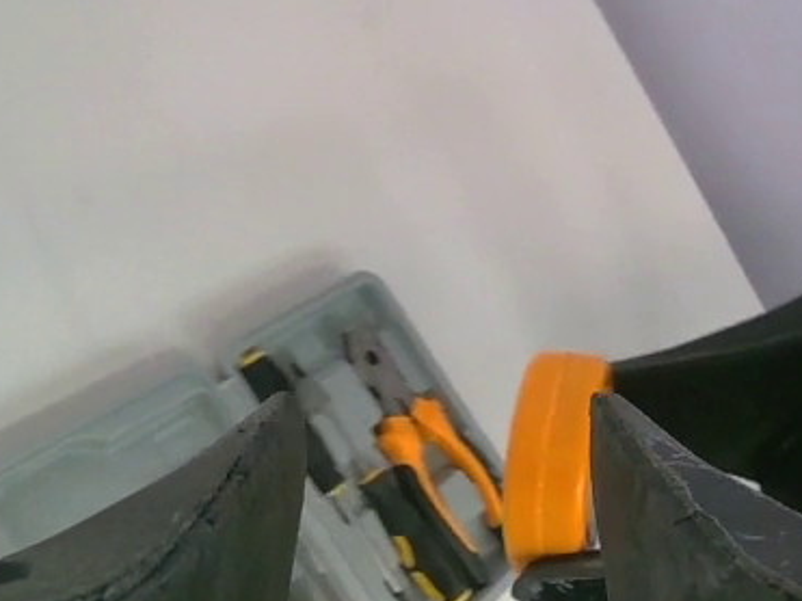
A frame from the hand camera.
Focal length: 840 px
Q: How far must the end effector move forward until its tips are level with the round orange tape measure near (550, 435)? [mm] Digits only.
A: 28
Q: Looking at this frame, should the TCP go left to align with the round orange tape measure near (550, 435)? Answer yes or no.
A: No
